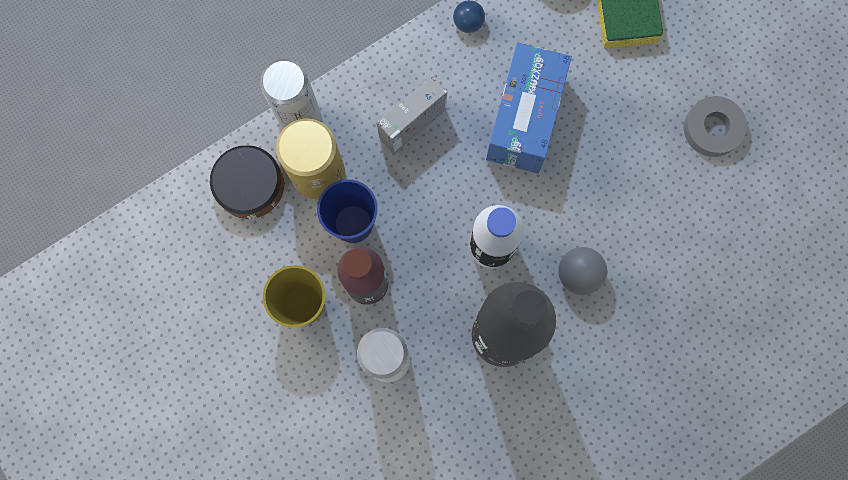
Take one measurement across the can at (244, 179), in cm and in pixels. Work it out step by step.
Physical size ≈ 8.9 cm
Edges: (226, 151), (266, 212)
Size in the image = √((266 - 226)² + (212 - 151)²) = 73 px
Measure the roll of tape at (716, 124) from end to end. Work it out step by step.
Physical size ≈ 7.7 cm
Edges: (693, 148), (736, 105)
Size in the image = √((736 - 693)² + (148 - 105)²) = 61 px
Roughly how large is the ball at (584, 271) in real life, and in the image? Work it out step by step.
Physical size ≈ 5.4 cm
Edges: (558, 271), (606, 271)
Size in the image = 606 - 558 = 48 px
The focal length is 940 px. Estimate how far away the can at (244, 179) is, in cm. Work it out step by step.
Distance = focal length × physical size / size in the image = 940 × 8.9 / 73 = 114.6 cm
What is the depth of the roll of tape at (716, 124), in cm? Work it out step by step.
Distance = focal length × physical size / size in the image = 940 × 7.7 / 61 = 118.7 cm
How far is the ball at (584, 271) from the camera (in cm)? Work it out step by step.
Distance = focal length × physical size / size in the image = 940 × 5.4 / 48 = 105.8 cm
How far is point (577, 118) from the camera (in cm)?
115.8
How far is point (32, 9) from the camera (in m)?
2.144
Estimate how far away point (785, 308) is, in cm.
111.4
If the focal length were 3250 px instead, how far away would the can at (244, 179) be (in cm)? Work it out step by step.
Distance = focal length × physical size / size in the image = 3250 × 8.9 / 73 = 396.2 cm
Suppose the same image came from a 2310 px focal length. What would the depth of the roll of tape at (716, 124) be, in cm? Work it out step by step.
Distance = focal length × physical size / size in the image = 2310 × 7.7 / 61 = 291.6 cm
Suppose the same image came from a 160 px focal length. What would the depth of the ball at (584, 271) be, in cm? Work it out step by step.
Distance = focal length × physical size / size in the image = 160 × 5.4 / 48 = 18.0 cm
